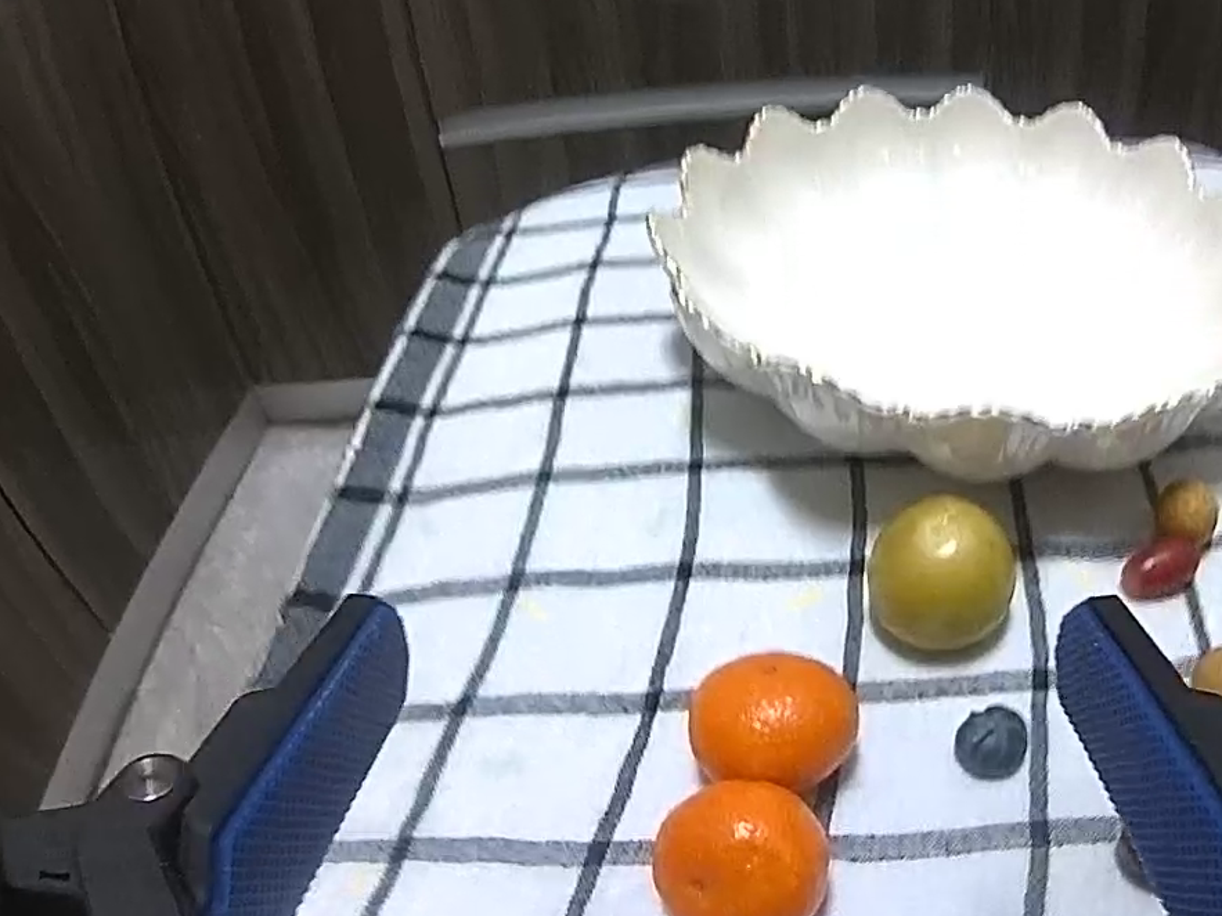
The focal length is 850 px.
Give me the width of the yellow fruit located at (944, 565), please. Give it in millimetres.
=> 45
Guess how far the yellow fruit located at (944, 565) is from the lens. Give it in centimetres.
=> 24
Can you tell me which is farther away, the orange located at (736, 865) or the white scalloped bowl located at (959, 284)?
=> white scalloped bowl
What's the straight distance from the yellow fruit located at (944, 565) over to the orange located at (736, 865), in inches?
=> 4
